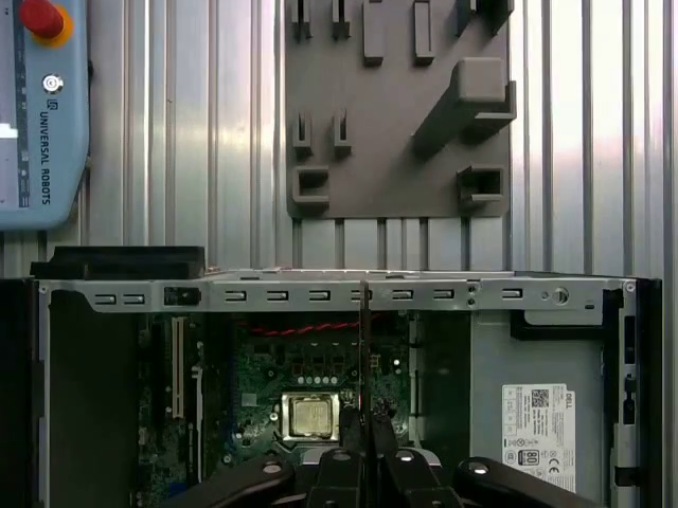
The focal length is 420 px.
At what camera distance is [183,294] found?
22.0cm

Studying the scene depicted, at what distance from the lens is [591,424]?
23.9cm

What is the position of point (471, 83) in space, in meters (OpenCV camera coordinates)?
(0.080, -0.106, 0.250)

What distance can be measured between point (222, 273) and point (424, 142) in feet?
0.670

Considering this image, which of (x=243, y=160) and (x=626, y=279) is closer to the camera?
(x=626, y=279)

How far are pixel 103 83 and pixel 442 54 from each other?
31.6cm

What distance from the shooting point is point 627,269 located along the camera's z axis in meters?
0.396

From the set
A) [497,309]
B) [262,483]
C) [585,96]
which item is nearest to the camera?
[262,483]

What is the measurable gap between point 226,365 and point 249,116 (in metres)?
0.225

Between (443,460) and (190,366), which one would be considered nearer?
(443,460)

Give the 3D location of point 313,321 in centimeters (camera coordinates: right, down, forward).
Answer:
(-2.2, 5.5, 37.7)

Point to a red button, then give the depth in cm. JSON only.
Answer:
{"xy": [41, 17], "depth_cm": 33.4}

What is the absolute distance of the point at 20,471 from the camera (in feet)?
0.712

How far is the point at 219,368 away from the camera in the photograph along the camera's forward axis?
337 mm

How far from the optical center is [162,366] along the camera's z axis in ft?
1.214

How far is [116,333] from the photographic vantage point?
324mm

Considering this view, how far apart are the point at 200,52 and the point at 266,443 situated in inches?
14.38

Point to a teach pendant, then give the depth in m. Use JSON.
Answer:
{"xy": [42, 118], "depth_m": 0.352}

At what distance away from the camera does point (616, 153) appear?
397 mm
